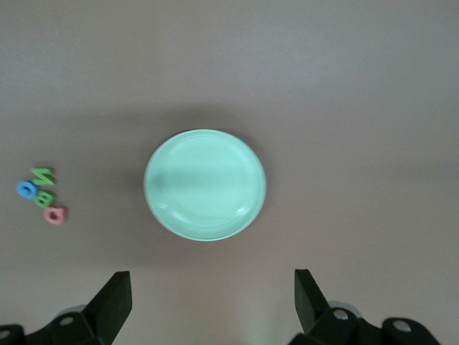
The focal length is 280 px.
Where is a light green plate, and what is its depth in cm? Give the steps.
Location: (204, 182)
Opposite edges: (144, 185), (265, 185)
Span in pixels = 265 − 144 = 121 px
True span ≈ 20.1 cm
Distance from the camera = focal length × true span / span in pixels = 280 × 20.1 / 121 = 46.5 cm
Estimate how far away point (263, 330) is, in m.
0.587
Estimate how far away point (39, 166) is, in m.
0.480
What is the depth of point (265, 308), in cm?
57.0
